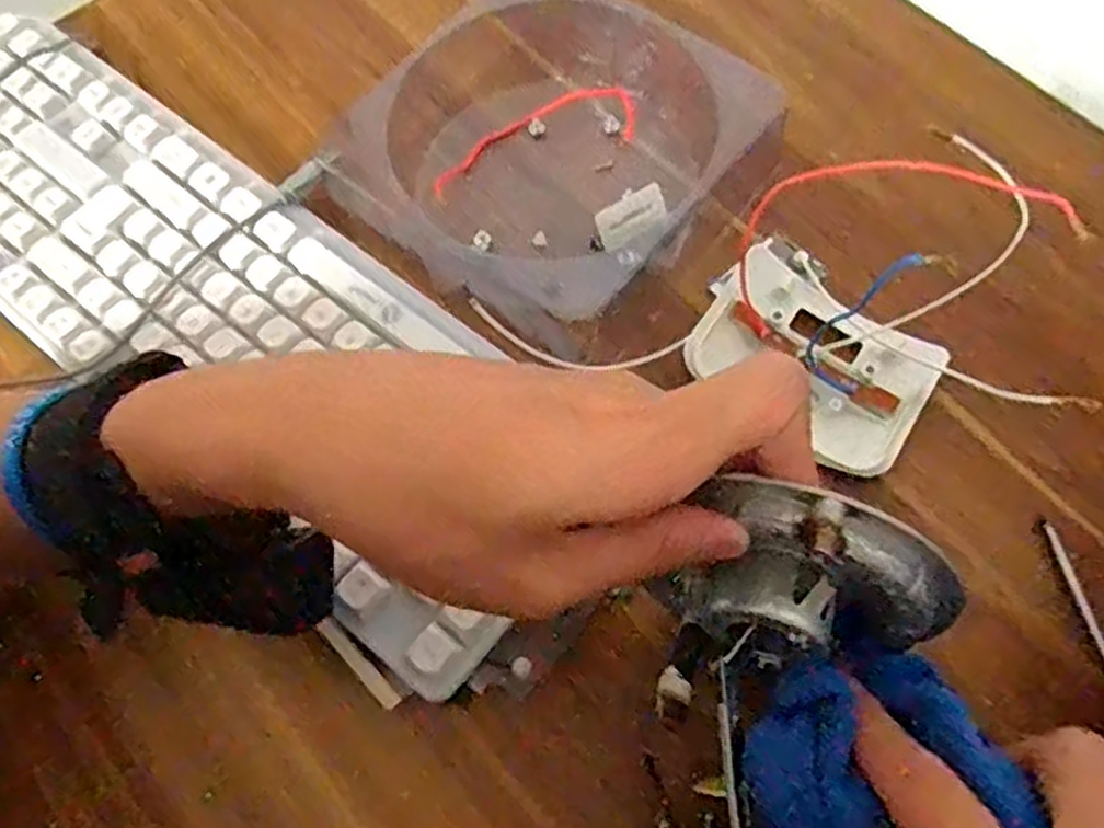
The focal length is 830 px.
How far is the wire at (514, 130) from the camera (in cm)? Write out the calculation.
Edge pixels: (436, 178), (636, 119)
Actual size ≈ 10.7 cm
Apparent size = √((636 - 436)² + (178 - 119)²) = 209 px
Distance from the camera = focal length × actual size / apparent size = 830 × 10.7 / 209 = 42.5 cm
